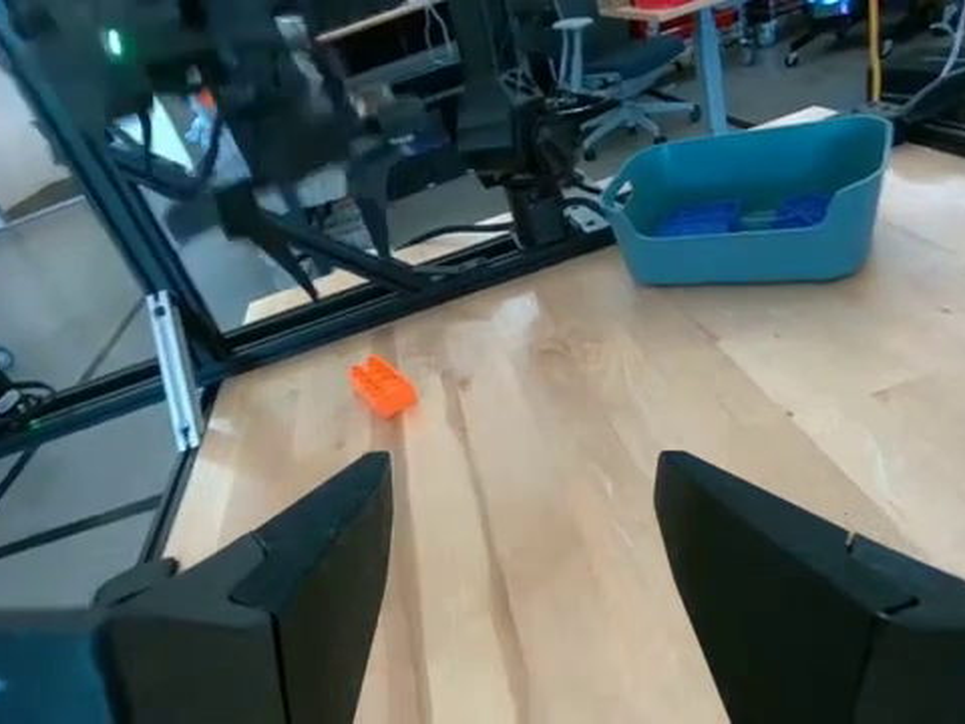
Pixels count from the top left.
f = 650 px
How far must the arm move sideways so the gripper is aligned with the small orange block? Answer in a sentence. My estimate is 2.8 inches to the left.
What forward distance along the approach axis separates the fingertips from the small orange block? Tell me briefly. 14.8 inches forward.
